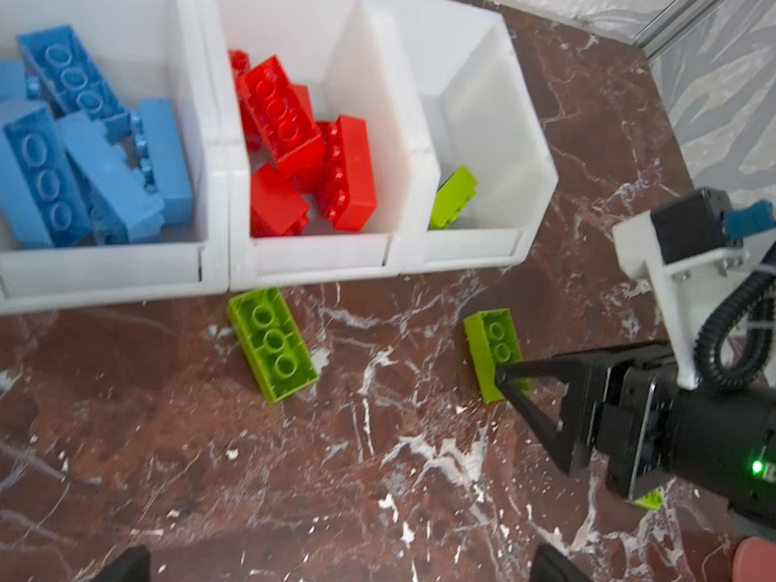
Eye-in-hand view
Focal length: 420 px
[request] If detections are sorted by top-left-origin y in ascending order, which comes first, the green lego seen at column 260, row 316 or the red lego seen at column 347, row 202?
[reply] The red lego
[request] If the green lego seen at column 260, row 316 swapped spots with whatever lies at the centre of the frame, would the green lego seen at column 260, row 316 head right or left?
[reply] Right
